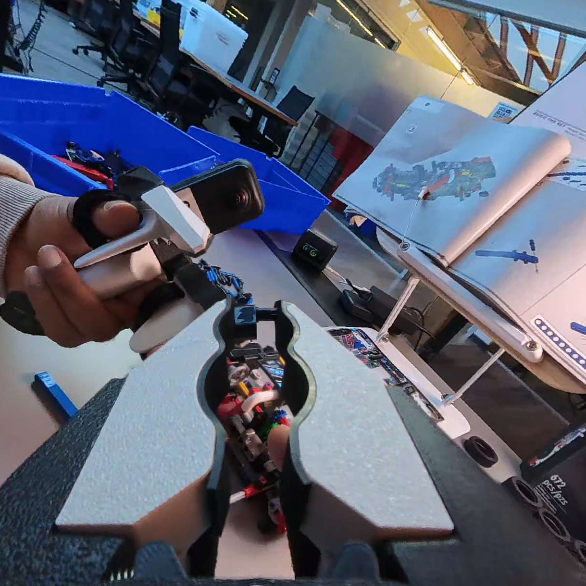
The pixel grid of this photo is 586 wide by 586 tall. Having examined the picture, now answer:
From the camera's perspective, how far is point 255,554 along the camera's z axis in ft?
0.792

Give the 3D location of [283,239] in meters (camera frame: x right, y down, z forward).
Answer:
(-0.026, -0.109, 0.875)

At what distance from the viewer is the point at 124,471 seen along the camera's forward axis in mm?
66

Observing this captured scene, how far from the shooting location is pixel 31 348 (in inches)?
11.14

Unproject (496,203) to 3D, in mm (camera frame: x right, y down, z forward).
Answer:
(239, -100, 504)

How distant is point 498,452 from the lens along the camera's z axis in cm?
56.9

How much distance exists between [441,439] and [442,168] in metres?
0.559

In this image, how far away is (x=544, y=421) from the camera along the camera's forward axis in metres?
3.037

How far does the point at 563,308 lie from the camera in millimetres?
440

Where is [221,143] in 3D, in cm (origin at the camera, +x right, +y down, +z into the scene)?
(-16.1, -31.4, 88.0)

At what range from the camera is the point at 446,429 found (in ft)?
1.712

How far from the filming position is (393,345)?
0.700m

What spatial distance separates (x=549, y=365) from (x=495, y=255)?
0.442 ft

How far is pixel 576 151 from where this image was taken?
1.719 feet
